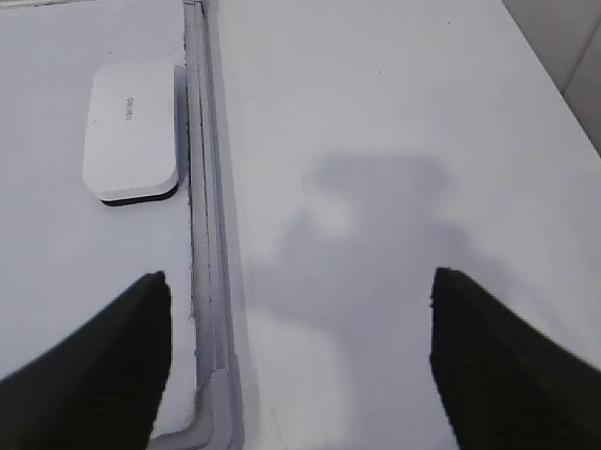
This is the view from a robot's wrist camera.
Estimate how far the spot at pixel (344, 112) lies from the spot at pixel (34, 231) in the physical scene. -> about 25.3 centimetres
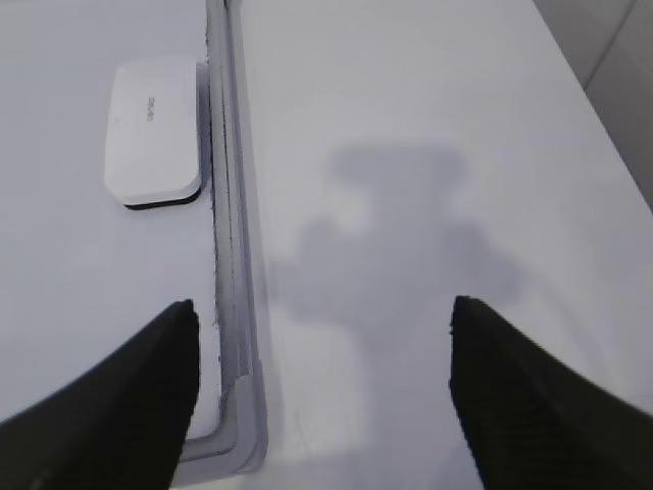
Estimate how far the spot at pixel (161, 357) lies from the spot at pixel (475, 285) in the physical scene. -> about 27.7 centimetres
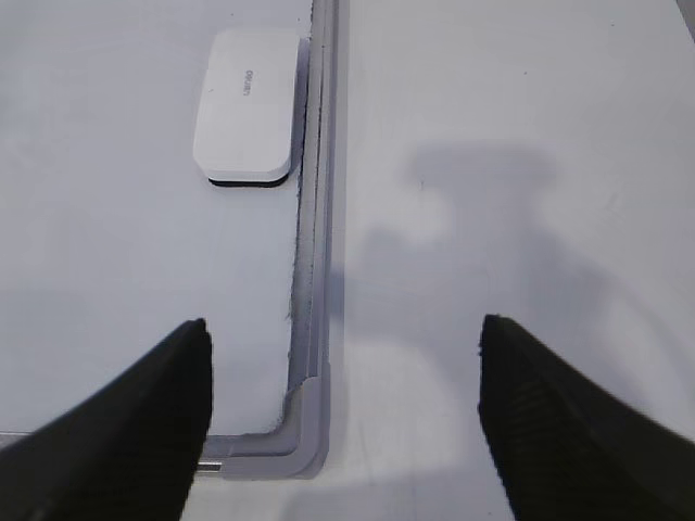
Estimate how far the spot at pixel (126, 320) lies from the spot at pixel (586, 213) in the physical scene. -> about 30.1 centimetres
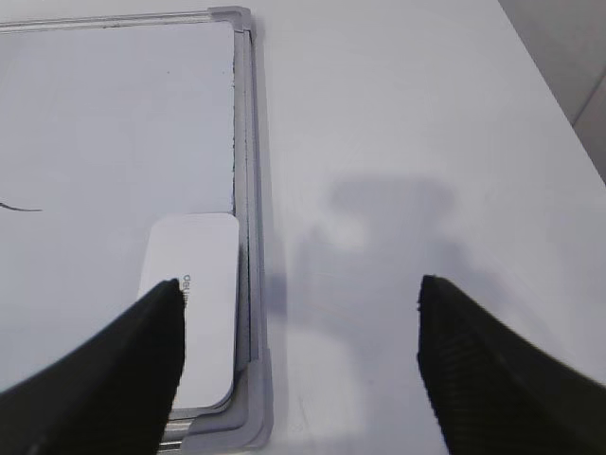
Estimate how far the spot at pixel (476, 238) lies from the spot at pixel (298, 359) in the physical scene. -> about 17.0 centimetres
